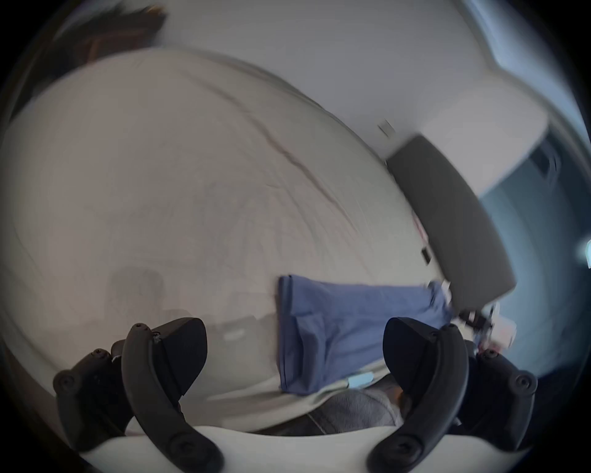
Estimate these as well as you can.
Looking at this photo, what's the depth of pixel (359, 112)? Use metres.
about 1.10m
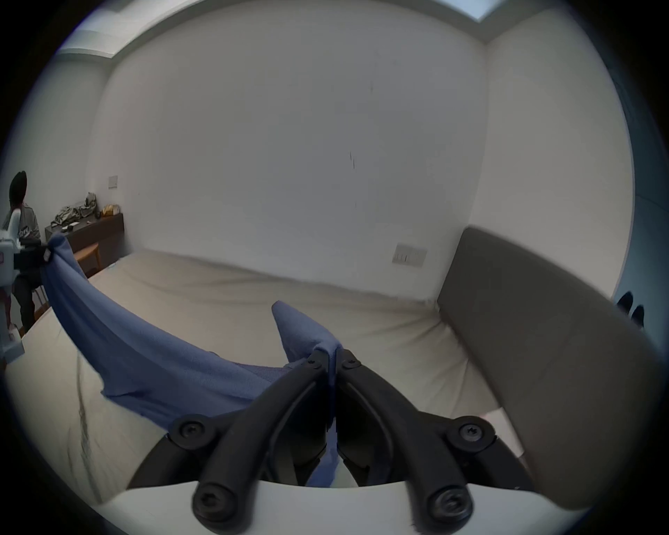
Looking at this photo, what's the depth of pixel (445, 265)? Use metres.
about 1.01m
